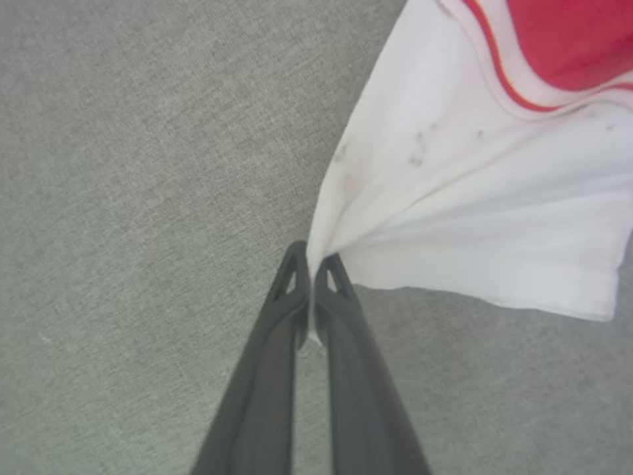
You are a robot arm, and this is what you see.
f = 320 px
Tell me if the surface at <392, 58> is farther away than the surface at <140, 112>.
no
Estimate depth: the surface at <419, 212>.
~11.7 centimetres
Does the surface at <430, 282> fall at a range of less than 25 centimetres from the camera?
yes
If I'm looking through this camera, how far away is the surface at <315, 377>?
~13.5 centimetres
What depth would a depth sensor at the camera report for the surface at <215, 268>?
~13.8 centimetres
